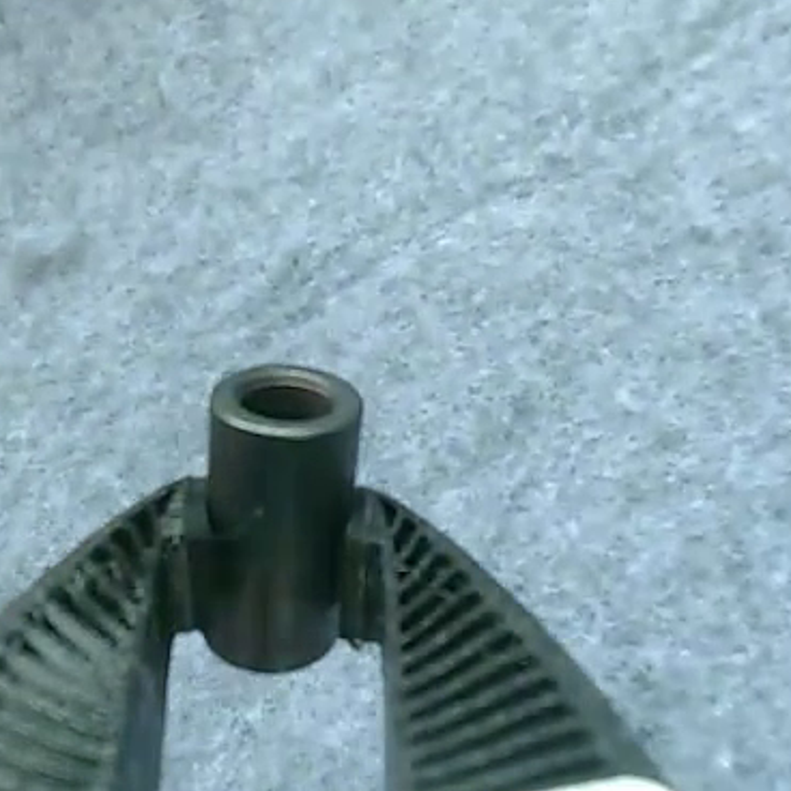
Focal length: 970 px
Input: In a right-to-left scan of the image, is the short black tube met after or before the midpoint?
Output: after
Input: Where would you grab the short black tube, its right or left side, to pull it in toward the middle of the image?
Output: right
